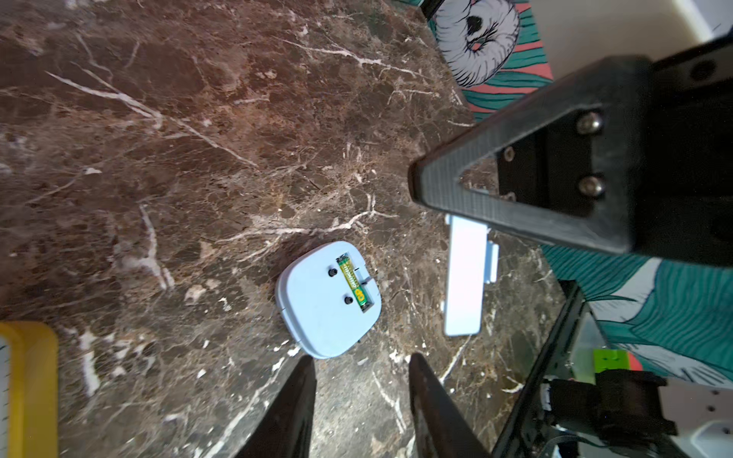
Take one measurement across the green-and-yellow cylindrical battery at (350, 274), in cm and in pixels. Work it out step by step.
Actual span: about 5.7 cm
Opposite edges: (341, 255), (367, 307)
Apparent span = sqrt((367 - 341)^2 + (307 - 255)^2) = 58 px
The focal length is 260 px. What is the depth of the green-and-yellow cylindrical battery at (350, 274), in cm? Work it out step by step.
Depth = focal length * actual span / apparent span = 260 * 5.7 / 58 = 25.6 cm
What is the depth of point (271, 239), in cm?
26.7
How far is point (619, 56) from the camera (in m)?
0.086
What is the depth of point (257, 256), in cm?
25.4
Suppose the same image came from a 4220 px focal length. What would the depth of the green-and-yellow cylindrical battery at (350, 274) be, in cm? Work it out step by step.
Depth = focal length * actual span / apparent span = 4220 * 5.7 / 58 = 414.7 cm
